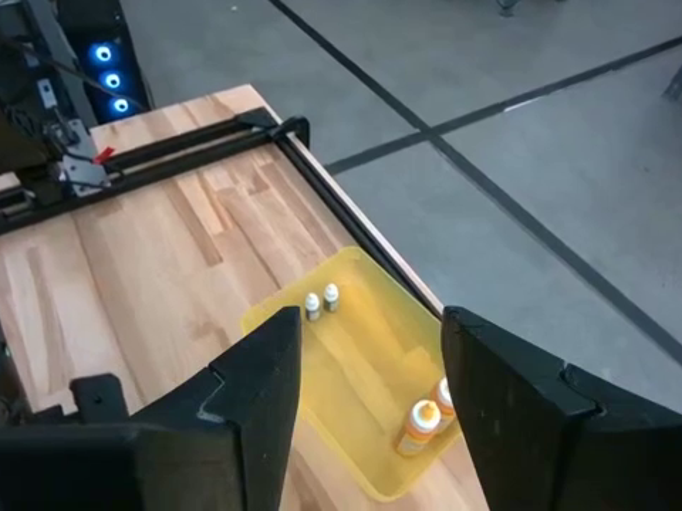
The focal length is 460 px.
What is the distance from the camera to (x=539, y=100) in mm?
2546

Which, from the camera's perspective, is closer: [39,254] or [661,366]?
[39,254]

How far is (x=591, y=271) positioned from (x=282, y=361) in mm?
1999

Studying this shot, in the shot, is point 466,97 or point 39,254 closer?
point 39,254

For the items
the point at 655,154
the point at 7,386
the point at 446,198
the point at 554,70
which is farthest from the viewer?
the point at 554,70

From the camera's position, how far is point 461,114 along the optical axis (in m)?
2.414

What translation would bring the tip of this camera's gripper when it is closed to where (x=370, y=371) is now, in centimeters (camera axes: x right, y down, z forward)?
(2.6, 12.5, 46.2)

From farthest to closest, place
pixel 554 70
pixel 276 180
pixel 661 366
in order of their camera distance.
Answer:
pixel 554 70 > pixel 661 366 > pixel 276 180

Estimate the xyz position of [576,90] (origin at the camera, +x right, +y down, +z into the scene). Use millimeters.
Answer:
(1345, -946, 2631)

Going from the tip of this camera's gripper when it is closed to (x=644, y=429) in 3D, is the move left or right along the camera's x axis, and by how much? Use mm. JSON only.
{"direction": "right", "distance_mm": 25}

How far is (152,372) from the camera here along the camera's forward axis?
55.1 cm

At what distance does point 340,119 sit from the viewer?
7.589 ft

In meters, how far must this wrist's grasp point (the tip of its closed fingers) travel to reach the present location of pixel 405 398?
0.474

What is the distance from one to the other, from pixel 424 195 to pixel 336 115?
0.668 meters

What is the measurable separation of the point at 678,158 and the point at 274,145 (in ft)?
7.744

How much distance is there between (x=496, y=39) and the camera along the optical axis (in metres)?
2.947

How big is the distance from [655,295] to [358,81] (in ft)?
5.752

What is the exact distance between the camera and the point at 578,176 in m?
2.166

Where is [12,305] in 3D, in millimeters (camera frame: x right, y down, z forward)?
(-427, 66, 591)

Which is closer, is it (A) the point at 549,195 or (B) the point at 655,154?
(A) the point at 549,195

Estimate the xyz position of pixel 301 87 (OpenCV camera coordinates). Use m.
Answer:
(-0.210, -0.905, 2.474)

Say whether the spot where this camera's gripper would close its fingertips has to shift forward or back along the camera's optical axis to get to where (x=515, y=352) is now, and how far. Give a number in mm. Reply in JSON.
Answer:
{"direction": "back", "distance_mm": 26}

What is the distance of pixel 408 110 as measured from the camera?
7.883ft

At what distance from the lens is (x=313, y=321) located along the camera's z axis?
60.8cm

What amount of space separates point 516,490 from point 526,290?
70.35 inches

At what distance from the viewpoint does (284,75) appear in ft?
8.308

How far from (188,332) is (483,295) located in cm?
132.9
